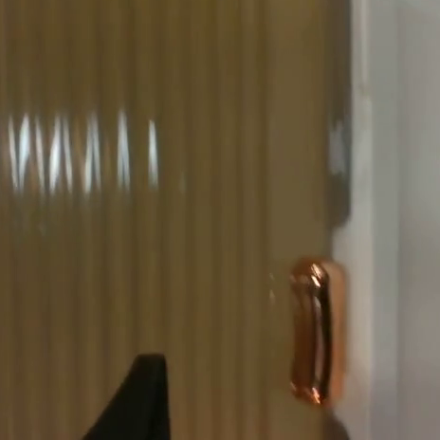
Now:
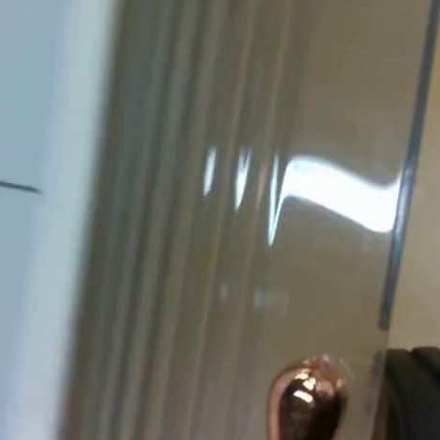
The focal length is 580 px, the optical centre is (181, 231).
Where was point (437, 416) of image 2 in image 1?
on the gripper
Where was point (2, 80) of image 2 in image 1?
out of view
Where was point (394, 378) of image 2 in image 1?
on the gripper
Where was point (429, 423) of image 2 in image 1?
on the gripper
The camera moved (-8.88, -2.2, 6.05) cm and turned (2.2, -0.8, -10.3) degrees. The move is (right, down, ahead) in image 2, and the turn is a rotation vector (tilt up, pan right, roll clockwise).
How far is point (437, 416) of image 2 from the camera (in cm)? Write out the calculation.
Match in image 1: it moves with the camera, so can't triangulate
Estimated depth ≈ 11.2 cm
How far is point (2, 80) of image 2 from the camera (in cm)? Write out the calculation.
Match in image 1: out of view, so can't triangulate
Estimated depth ≈ 31.5 cm
